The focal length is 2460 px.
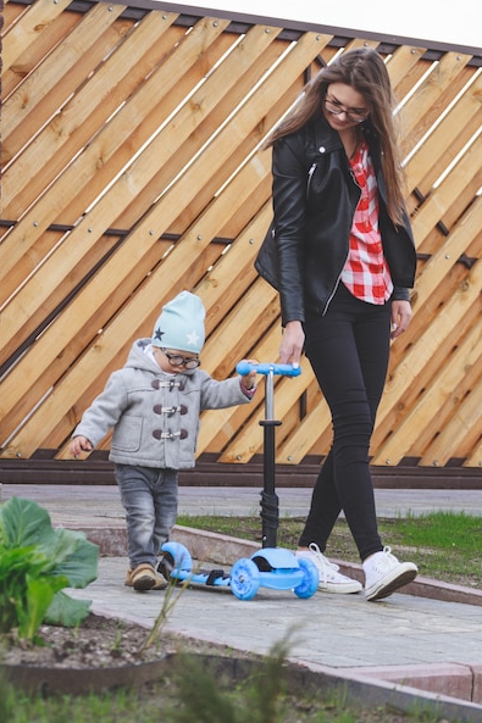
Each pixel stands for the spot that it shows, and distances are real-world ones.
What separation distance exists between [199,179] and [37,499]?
3.68 meters

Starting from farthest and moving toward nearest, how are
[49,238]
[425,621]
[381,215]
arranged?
[49,238], [381,215], [425,621]

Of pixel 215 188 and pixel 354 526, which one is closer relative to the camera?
pixel 354 526

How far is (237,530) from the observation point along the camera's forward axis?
38.0 ft

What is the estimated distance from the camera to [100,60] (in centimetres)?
1664

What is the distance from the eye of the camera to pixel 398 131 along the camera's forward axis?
9.33m

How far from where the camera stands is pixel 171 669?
16.8 feet

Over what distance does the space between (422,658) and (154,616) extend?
1.18 meters

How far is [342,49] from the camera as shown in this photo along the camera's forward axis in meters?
18.4

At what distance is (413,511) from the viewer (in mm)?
15114

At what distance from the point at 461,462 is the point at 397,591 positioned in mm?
9743

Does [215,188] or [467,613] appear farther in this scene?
[215,188]

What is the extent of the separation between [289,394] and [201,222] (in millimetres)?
1572

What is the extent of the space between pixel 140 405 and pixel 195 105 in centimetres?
825

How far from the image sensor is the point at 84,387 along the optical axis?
54.1 feet

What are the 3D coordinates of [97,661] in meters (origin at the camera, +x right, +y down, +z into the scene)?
(-0.31, 0.64, 5.22)

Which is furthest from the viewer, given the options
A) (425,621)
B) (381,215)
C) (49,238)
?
(49,238)

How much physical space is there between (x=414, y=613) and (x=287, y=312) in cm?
128

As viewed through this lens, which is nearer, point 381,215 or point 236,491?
point 381,215

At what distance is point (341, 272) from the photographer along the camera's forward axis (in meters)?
9.02

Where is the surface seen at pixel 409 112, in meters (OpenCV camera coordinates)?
(1.27, -1.87, 18.49)

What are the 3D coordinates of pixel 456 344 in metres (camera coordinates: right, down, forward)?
(1.69, -0.13, 19.22)

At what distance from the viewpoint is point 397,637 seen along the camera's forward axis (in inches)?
284
